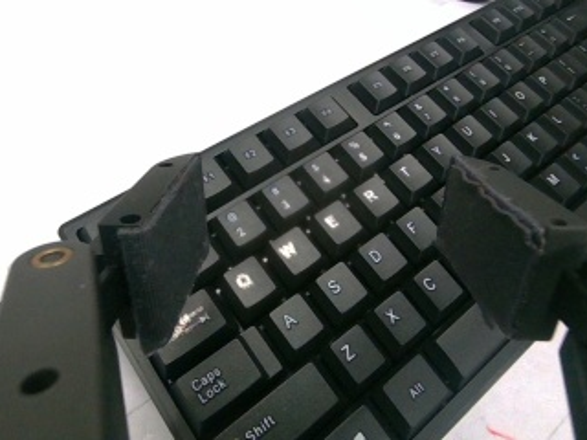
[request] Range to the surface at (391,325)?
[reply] Around 12.8 cm.
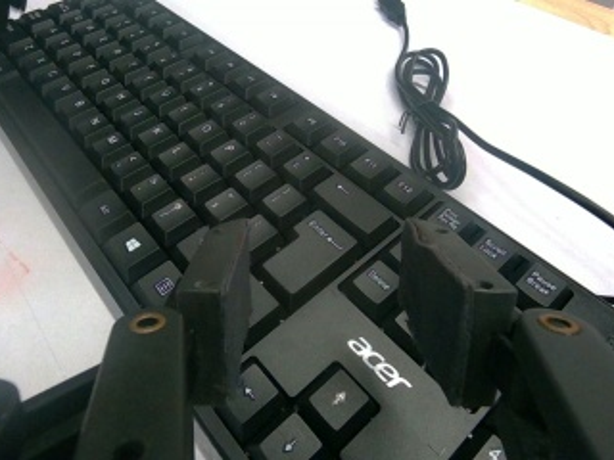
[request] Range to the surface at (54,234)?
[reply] Around 18.1 cm.
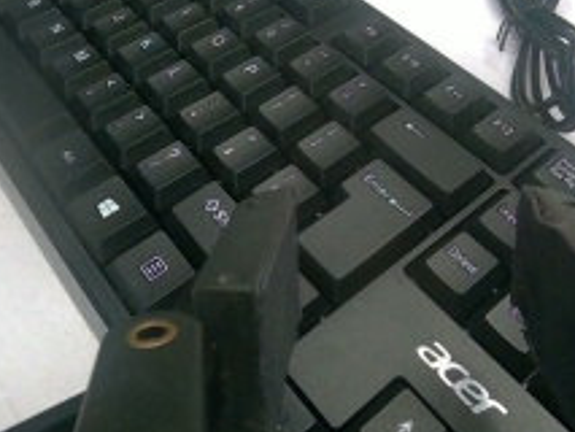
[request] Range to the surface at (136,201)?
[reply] Around 16.0 cm.
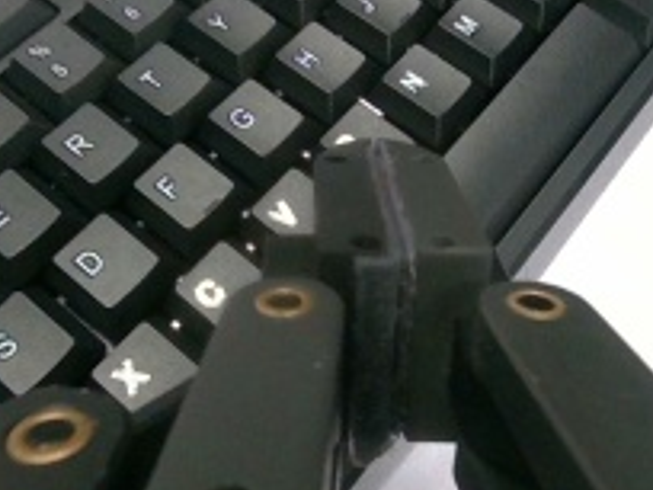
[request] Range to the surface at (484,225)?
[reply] Around 12.4 cm.
